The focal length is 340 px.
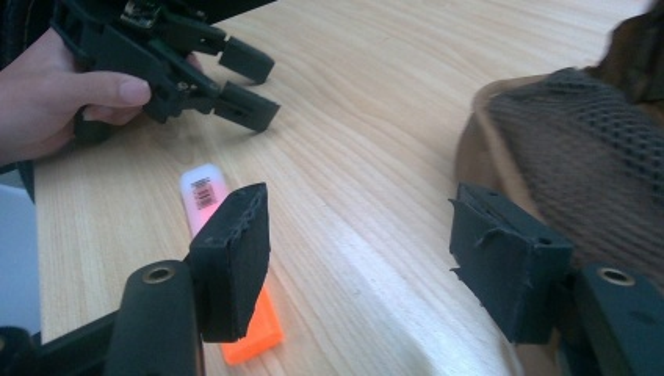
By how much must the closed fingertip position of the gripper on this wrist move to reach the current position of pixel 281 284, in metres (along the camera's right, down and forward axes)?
(-0.033, 0.041, 0.054)

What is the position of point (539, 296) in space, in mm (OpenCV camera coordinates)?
(43, 23, 70)

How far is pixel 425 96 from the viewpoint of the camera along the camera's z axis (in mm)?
254

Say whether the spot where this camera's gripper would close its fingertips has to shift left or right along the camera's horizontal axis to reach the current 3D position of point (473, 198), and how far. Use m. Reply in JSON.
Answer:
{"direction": "right", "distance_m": 0.029}

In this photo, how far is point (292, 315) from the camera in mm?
155

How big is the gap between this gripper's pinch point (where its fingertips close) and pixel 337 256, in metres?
0.067

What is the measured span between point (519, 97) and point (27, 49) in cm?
29.1

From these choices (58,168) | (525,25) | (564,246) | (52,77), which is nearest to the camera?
(564,246)

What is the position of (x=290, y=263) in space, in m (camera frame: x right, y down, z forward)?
(-0.021, 0.039, 0.173)

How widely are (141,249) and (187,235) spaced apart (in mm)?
26

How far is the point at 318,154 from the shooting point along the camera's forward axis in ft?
0.739

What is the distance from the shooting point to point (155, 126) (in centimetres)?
27.1

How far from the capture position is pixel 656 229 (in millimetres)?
115

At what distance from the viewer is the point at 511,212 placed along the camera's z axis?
0.266 ft

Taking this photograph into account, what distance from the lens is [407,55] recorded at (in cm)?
29.8

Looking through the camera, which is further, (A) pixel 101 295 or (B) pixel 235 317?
(A) pixel 101 295

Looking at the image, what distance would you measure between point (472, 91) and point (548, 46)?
9.4cm

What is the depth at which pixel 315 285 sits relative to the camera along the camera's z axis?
0.163 m

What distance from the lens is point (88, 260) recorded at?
189 mm

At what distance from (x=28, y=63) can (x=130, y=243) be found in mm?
128

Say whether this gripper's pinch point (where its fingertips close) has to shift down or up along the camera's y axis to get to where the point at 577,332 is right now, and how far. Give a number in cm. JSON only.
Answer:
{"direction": "down", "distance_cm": 2.1}

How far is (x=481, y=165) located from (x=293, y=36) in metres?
0.261

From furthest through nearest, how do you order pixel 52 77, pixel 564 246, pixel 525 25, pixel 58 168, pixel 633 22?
pixel 525 25 > pixel 58 168 > pixel 52 77 > pixel 633 22 > pixel 564 246

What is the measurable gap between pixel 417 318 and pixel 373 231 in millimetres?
50

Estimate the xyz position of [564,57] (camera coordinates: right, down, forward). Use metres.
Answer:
(0.184, -0.103, 0.267)

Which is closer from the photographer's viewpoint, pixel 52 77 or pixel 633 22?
pixel 633 22

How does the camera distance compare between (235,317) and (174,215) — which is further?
(174,215)
